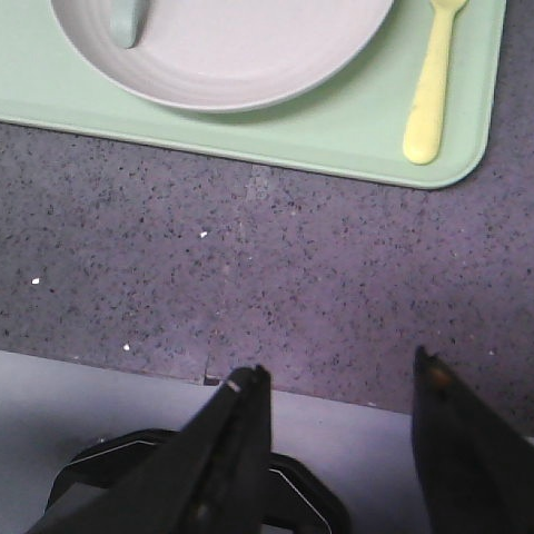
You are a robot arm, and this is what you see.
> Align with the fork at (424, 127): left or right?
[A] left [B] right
B
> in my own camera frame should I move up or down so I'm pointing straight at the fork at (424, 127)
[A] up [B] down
A
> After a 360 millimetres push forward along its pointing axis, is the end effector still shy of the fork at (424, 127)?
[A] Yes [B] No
B
